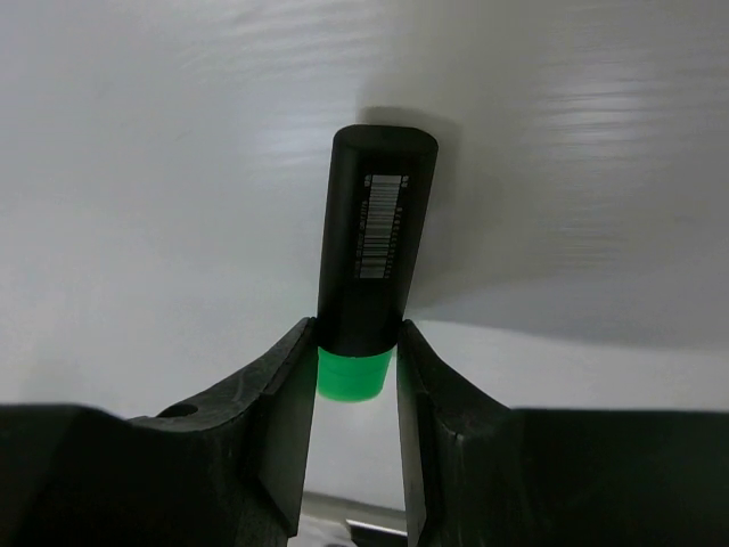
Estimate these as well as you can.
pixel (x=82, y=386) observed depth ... 12.4 inches
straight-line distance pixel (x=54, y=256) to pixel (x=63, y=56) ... 4.2 inches
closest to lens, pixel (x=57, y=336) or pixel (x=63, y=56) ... pixel (x=63, y=56)
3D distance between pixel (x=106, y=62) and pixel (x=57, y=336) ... 8.1 inches
